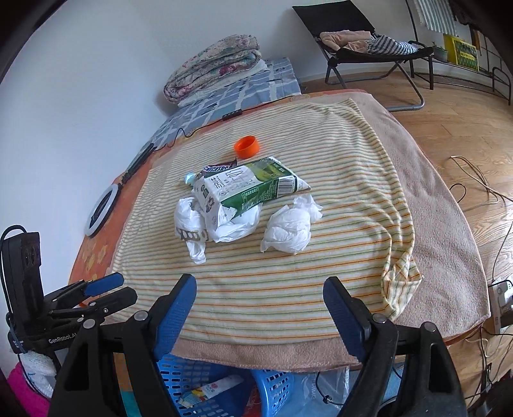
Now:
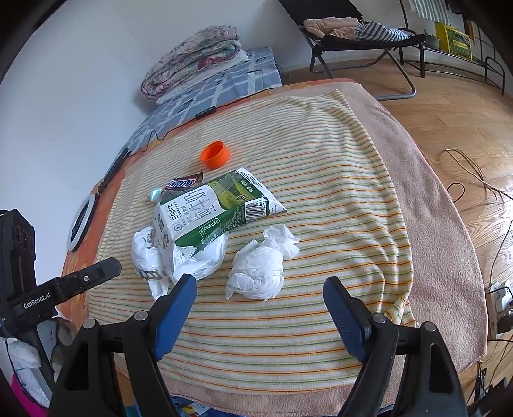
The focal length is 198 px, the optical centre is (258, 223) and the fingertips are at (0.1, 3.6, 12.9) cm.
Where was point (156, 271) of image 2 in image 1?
[197, 232]
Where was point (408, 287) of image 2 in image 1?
[411, 244]
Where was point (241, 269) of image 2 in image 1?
[277, 223]
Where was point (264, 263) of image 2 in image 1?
[297, 218]
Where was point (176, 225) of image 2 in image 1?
[220, 192]
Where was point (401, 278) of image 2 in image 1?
[405, 238]
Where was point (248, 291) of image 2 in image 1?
[282, 242]
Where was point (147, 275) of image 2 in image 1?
[188, 236]
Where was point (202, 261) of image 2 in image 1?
[239, 224]
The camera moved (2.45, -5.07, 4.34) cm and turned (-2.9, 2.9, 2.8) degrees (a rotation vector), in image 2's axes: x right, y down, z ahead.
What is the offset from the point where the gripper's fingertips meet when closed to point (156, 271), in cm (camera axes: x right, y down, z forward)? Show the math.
Same point in image 1: (197, 232)
Lens distortion: too large to triangulate
Depth ≈ 19.7 cm
Right of the camera ≈ -11.4 cm
Down from the camera ≈ 5.4 cm
From the fingertips = (right, down, depth) - fingertips = (-11.4, 5.4, 19.7) - (0.1, 3.6, 12.9) = (-11.5, 1.8, 6.8) cm
Between the fingers? no
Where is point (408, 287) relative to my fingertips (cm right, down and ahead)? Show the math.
Same point in image 1: (411, 244)
Lens distortion: too large to triangulate
Depth ≈ 12.9 cm
Right of the camera ≈ 13.2 cm
Down from the camera ≈ 5.7 cm
From the fingertips = (right, down, depth) - fingertips = (13.2, 5.7, 12.9) - (0.1, 3.6, 12.9) = (13.1, 2.1, 0.0) cm
Between the fingers? no
